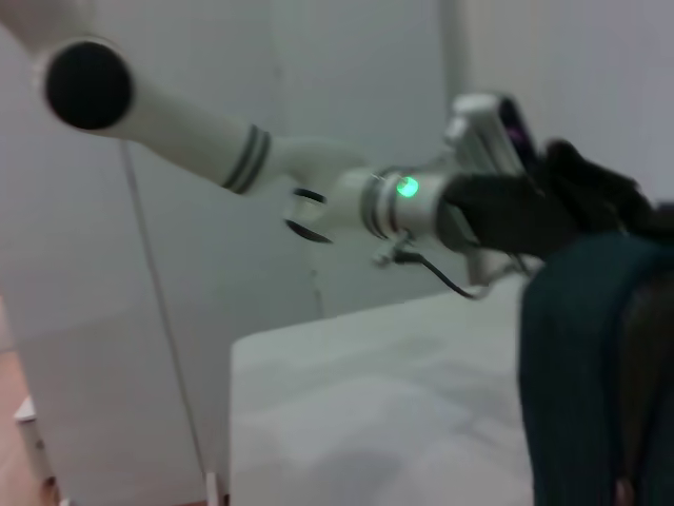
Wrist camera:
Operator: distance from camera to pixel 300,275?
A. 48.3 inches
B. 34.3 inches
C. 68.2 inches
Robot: C. 68.2 inches
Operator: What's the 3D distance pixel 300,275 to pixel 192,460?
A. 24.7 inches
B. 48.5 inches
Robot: A. 24.7 inches
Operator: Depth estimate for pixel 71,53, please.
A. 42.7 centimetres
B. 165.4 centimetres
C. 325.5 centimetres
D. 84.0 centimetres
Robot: A. 42.7 centimetres
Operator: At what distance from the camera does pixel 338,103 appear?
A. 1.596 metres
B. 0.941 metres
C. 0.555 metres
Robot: A. 1.596 metres
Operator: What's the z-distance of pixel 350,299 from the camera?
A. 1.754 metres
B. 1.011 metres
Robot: A. 1.754 metres
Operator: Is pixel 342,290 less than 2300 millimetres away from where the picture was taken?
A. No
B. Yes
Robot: B. Yes
